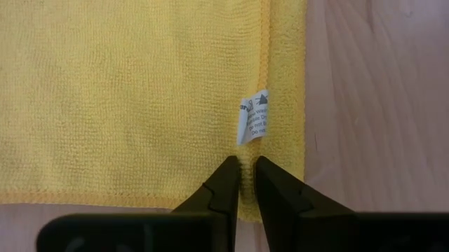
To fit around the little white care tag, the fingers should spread 14mm.
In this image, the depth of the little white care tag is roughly 112mm.
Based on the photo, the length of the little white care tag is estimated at 23mm.
